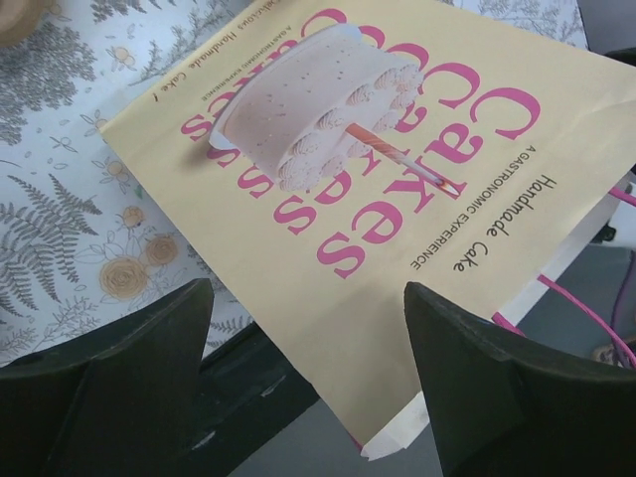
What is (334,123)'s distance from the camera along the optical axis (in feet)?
0.706

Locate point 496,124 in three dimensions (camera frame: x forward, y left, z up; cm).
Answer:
(19.1, -9.2, 5.8)

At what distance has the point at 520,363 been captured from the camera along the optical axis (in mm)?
72

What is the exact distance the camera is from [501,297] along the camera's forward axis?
151 mm

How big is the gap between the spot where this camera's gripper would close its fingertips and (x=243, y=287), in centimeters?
4.9

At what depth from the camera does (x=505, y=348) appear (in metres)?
0.083

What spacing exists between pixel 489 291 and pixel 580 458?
10.2cm

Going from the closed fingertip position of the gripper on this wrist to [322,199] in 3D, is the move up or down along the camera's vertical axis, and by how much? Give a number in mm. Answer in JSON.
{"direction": "up", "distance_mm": 40}

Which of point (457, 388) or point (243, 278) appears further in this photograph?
point (243, 278)

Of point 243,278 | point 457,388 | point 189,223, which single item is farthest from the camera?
point 189,223

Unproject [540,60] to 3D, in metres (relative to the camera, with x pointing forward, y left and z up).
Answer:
(0.200, -0.119, 0.094)

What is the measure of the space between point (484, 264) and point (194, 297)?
4.53 inches

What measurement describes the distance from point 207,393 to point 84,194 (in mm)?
229

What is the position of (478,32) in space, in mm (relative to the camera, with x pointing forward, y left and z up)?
(220, -96, 120)

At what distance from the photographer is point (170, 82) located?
282mm

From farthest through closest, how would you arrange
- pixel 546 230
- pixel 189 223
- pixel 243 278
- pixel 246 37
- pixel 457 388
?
pixel 246 37
pixel 189 223
pixel 243 278
pixel 546 230
pixel 457 388

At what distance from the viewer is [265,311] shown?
18.0 cm

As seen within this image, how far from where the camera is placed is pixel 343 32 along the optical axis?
249 millimetres

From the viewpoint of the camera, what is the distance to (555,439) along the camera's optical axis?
60 mm

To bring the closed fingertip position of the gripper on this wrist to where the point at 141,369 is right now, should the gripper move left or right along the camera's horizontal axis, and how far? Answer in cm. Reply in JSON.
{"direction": "left", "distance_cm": 3.7}

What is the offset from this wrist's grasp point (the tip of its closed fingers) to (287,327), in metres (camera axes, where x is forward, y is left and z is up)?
(0.024, 0.009, -0.020)

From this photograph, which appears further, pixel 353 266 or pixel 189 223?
pixel 189 223

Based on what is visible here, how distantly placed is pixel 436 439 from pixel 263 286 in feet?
0.333

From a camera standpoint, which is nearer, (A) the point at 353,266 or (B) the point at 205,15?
(A) the point at 353,266

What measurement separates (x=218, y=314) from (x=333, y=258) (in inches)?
9.59

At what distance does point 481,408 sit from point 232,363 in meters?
0.361

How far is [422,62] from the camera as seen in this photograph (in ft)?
0.732
